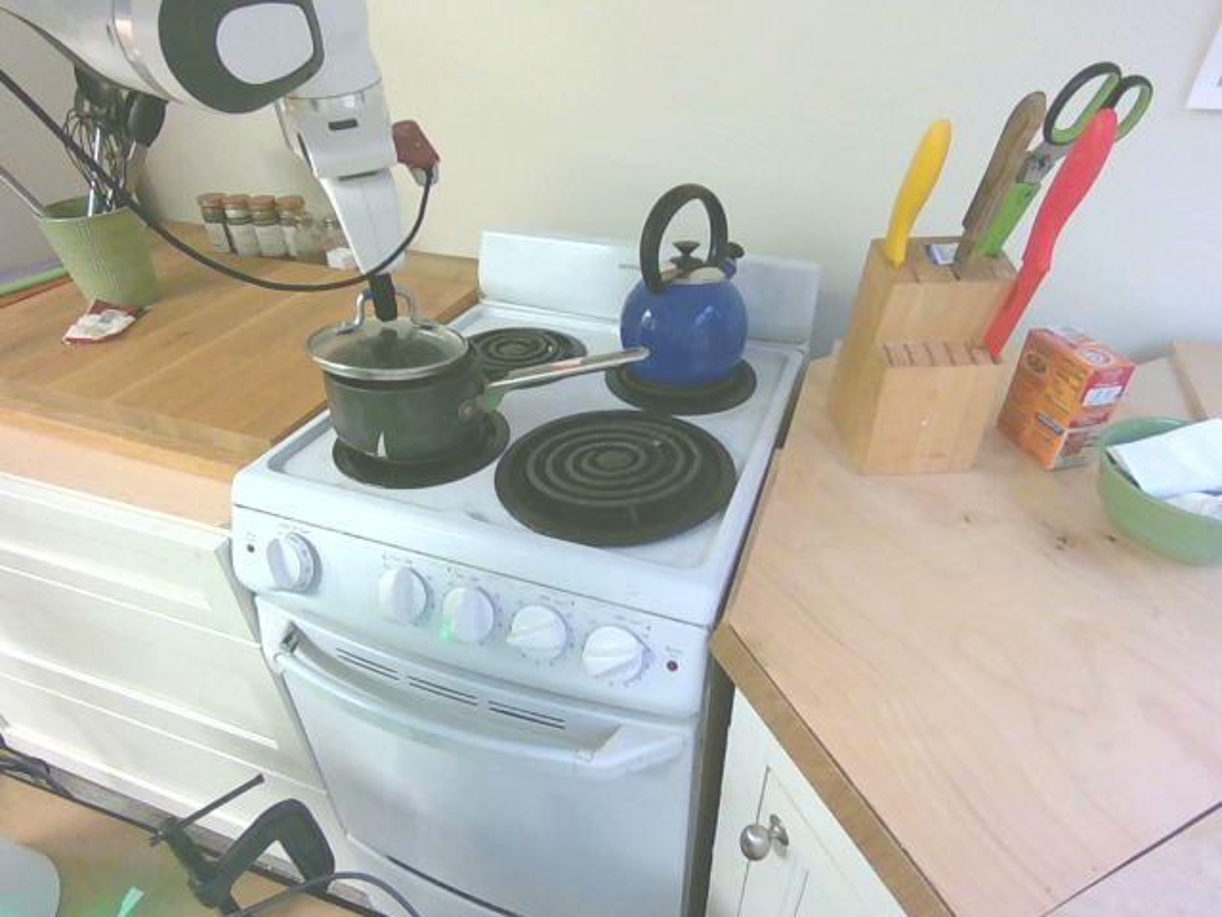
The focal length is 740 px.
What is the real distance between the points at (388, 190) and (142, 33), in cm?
17.2
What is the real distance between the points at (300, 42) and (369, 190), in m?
0.103
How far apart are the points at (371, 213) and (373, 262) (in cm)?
3.9
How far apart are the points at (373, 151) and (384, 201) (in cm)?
3.6
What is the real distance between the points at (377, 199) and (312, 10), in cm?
12.6
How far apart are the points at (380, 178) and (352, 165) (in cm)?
2.3
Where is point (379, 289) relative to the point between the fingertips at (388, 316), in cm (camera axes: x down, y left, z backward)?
-1.8, -0.2, 3.6
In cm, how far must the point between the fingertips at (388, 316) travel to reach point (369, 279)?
5.4
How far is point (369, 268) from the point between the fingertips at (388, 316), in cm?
14.5
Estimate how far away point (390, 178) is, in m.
0.570
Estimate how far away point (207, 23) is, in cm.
45.3
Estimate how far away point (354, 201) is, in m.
0.563
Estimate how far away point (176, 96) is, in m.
0.494
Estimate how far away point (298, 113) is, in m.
0.562
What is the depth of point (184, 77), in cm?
46.7
